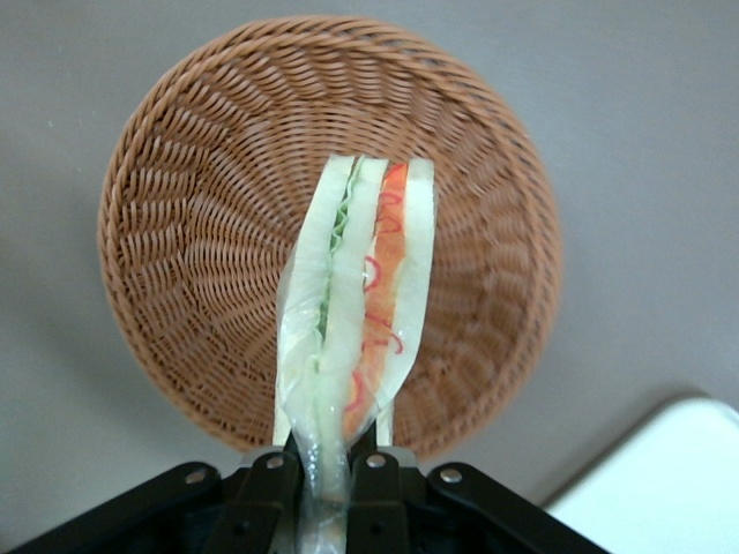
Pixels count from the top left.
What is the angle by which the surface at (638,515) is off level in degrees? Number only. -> 0
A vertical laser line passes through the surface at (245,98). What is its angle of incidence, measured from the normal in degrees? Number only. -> 63
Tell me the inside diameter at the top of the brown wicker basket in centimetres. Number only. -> 26.6
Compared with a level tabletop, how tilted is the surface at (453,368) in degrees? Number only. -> 56
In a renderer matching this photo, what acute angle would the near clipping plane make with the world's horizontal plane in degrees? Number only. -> 16
